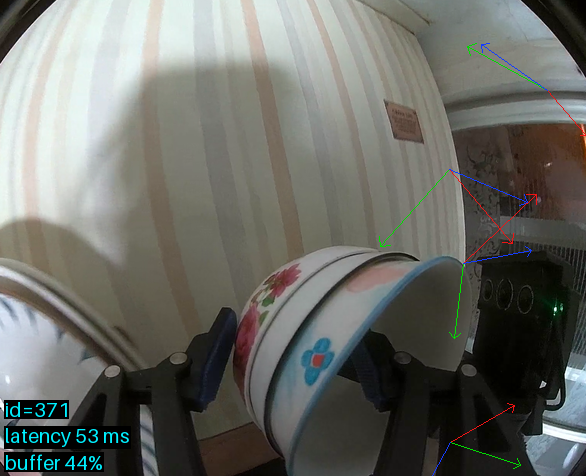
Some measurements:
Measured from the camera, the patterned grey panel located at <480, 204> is 42.8cm away.
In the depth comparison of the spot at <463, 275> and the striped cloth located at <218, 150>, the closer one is the spot at <463, 275>.
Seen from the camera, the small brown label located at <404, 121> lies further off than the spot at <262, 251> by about 7.9cm.
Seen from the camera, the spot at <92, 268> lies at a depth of 10.3cm.
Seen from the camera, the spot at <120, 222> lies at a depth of 11.1cm.
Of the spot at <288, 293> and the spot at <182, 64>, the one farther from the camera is the spot at <182, 64>.
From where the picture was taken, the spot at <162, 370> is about 6.1cm away.
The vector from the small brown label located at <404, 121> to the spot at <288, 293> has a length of 25.8cm.
